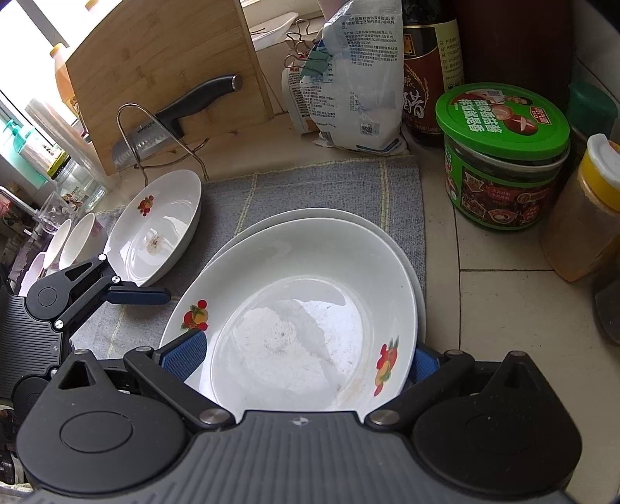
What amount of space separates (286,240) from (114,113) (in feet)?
1.209

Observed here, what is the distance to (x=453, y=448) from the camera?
4.1 centimetres

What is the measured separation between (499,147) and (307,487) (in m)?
0.174

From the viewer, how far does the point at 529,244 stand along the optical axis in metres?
0.166

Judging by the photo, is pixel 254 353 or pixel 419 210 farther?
pixel 419 210

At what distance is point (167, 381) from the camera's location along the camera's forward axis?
0.070 metres

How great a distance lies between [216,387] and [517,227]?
0.238 metres

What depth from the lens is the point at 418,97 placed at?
200mm

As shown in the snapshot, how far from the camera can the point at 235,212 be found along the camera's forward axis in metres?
0.298

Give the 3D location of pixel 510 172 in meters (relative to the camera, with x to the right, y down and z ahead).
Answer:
(0.125, -0.056, 0.132)

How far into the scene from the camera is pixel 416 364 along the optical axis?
4.11 inches

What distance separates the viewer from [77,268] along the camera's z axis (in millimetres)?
182

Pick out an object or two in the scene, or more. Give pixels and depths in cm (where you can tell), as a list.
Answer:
- clipped bag [357,78]: 20.0 cm
- green-lidded jar [504,155]: 12.5 cm
- bamboo cutting board [163,74]: 26.5 cm
- grey woven mat [318,186]: 27.0 cm
- yellow-capped spice jar [585,209]
- knife [171,120]: 29.2 cm

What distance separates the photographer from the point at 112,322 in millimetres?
299

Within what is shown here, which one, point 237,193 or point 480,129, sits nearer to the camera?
point 480,129

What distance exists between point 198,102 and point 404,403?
32.1 centimetres

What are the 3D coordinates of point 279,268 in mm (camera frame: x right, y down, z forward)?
(-13, 1, 190)

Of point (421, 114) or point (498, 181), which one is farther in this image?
point (421, 114)
